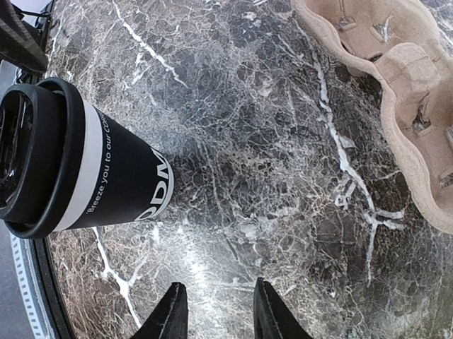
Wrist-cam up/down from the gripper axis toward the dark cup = up
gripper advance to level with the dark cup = 0.02 meters
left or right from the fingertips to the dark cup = left
